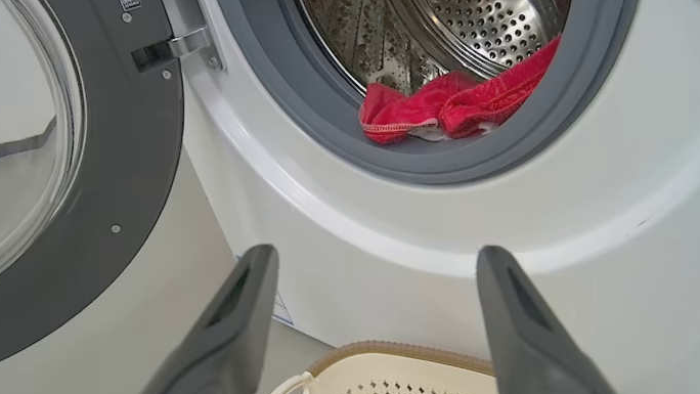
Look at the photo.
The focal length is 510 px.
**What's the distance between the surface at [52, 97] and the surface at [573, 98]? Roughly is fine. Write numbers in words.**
forty centimetres

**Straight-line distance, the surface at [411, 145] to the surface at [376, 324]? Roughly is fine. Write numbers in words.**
twenty-two centimetres

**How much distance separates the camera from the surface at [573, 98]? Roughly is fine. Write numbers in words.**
thirty centimetres

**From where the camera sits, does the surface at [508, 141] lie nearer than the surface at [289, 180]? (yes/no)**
yes

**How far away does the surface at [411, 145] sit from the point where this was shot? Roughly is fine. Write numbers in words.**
forty-four centimetres

